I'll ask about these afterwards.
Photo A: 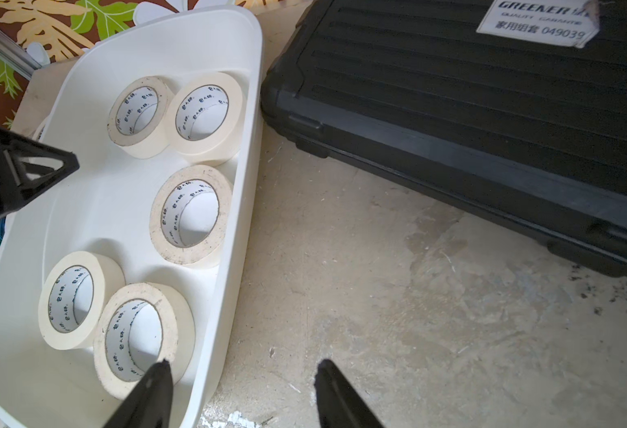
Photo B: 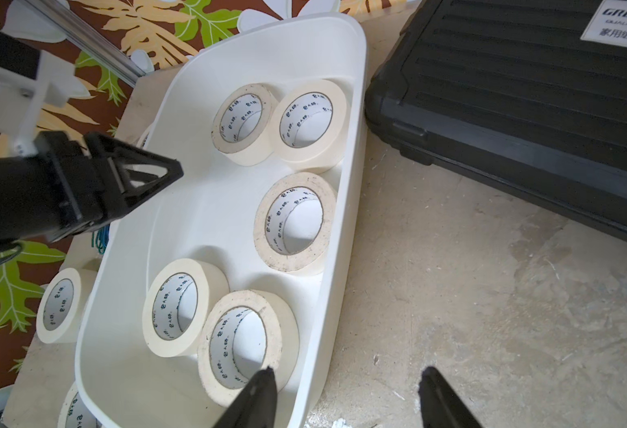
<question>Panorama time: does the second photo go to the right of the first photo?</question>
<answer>no</answer>
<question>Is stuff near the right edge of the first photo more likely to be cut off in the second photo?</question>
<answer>yes</answer>
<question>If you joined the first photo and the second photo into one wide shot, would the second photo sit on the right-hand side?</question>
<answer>no</answer>
